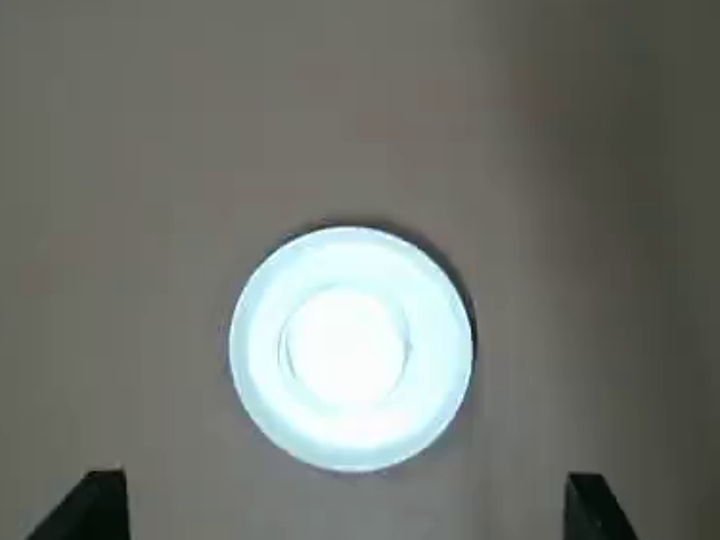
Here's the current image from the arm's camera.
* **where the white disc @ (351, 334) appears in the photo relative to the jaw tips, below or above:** above
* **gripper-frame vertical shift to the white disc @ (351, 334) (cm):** down: 7.3
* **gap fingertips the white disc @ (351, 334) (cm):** 42.5
